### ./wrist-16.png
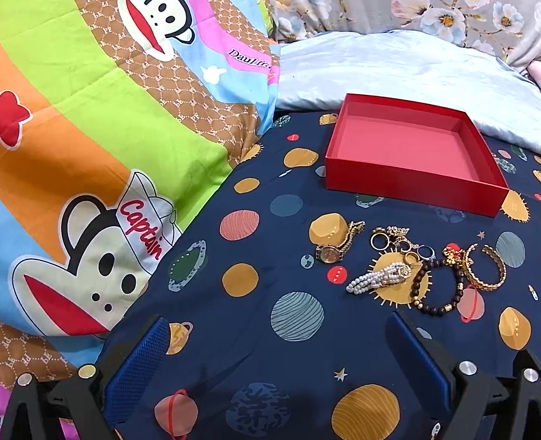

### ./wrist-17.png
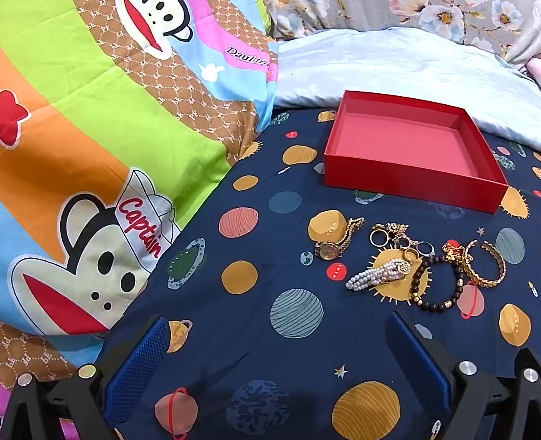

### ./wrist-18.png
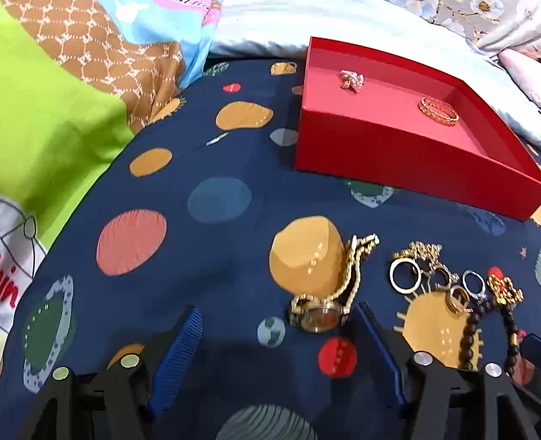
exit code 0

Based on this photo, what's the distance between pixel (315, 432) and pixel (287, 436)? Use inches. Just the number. 0.5
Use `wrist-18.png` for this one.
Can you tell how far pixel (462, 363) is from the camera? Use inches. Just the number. 4.0
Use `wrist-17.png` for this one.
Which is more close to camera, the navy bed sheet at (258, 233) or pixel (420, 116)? navy bed sheet at (258, 233)
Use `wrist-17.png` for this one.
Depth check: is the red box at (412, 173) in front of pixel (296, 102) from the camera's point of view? yes
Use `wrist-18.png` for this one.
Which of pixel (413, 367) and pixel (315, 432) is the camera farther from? pixel (315, 432)
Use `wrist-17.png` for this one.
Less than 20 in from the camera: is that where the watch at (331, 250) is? yes
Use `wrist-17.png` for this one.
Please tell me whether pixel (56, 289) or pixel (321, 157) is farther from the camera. pixel (321, 157)
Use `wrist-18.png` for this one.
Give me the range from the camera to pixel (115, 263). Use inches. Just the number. 5.2
